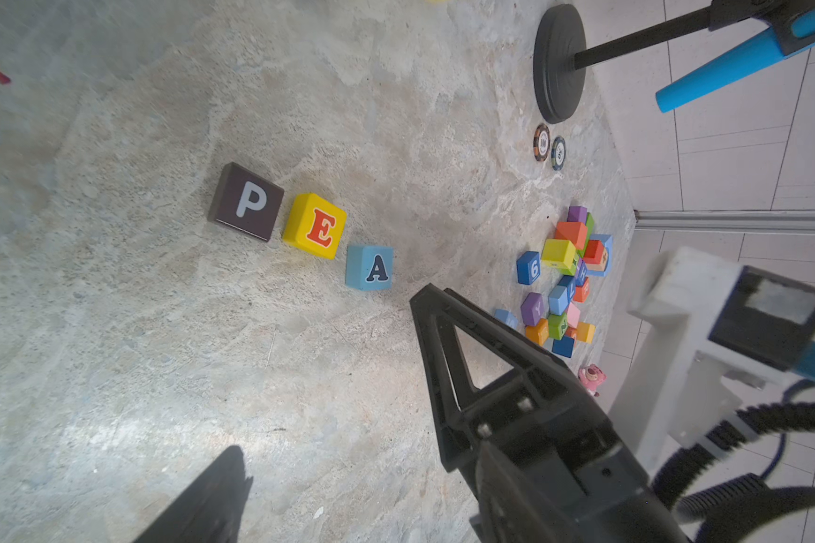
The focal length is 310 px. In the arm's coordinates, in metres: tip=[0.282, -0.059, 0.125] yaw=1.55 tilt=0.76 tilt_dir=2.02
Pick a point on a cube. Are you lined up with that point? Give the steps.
Cube: pixel (368, 262)
Going straight down, the gripper lands at: (236, 346)
Error right in the image ≈ 0.083 m
Error up in the image ≈ 0.041 m
Image right, in the arm's axes = (cos(yaw), sin(yaw)) = (cos(1.55), sin(1.55)) = (0.021, 1.000)
Image up, in the arm's axes = (-sin(yaw), cos(yaw)) = (-1.000, 0.021)
Move = error right × image right + error up × image up = 0.083 × (0.021, 1.000) + 0.041 × (-1.000, 0.021) = (-0.039, 0.084) m
Target = tip + move = (0.282, -0.059) + (-0.039, 0.084) = (0.243, 0.025) m
Distance to move = √((-0.039)² + 0.084²) = 0.093 m
Lined up (within 0.02 m)? 0.093 ≥ 0.02, so no
